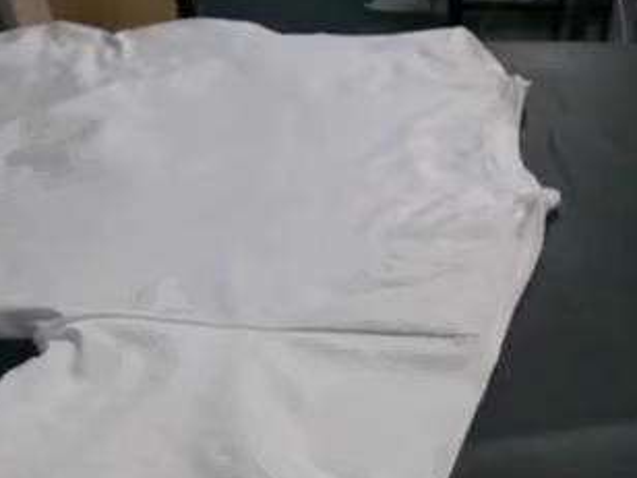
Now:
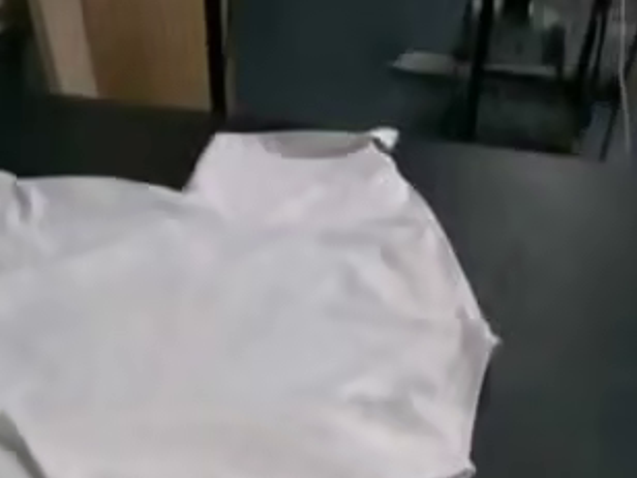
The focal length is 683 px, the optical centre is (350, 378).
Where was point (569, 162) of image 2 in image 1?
[598, 46]
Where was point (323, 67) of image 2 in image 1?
[294, 16]
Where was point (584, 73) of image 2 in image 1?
out of view
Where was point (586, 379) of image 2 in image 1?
out of view
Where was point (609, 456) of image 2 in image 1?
out of view
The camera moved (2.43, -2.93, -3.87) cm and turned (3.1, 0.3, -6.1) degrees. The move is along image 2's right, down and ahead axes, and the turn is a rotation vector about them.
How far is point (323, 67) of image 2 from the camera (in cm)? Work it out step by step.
Match in image 1: (294, 16)
Lens distortion: small
With the camera's turn undone = (294, 16) rotated by (-3.1, -0.3, 6.1) degrees = (328, 58)
Parallax in y = 58 - 67 = -9 px, too small to triangulate
Estimated depth ≈ 343.3 cm
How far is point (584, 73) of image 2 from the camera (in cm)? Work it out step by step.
Match in image 1: out of view, so can't triangulate
Estimated depth ≈ 316.4 cm
